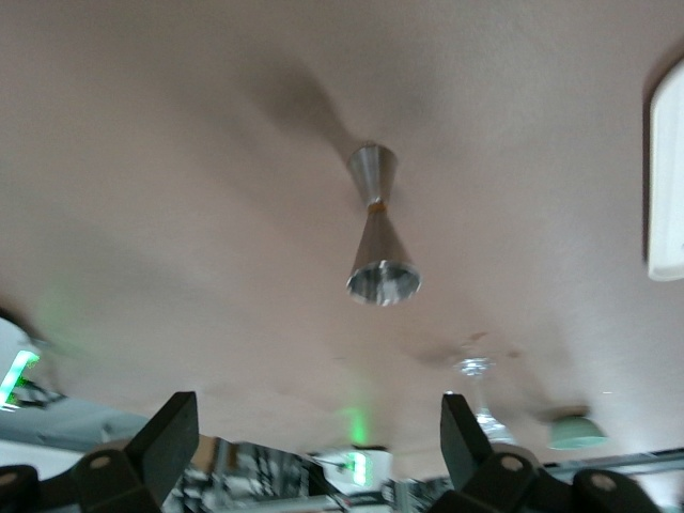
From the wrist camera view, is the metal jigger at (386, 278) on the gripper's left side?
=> No
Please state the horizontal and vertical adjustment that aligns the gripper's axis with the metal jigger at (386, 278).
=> Right 3.8 cm, up 4.0 cm
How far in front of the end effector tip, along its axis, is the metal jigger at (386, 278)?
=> 11.9 cm
